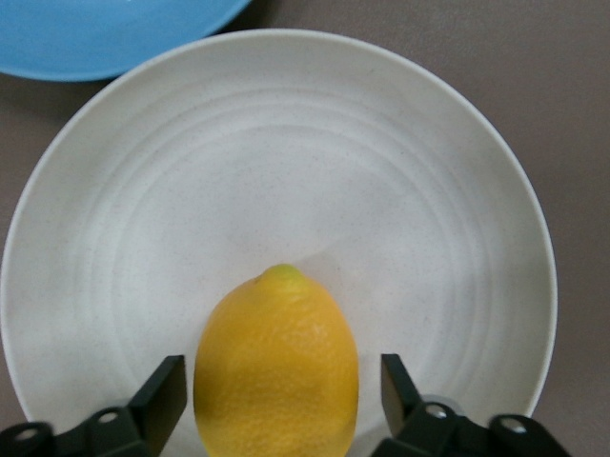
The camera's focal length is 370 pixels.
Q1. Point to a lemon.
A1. (277, 366)

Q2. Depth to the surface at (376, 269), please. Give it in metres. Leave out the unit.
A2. 0.172

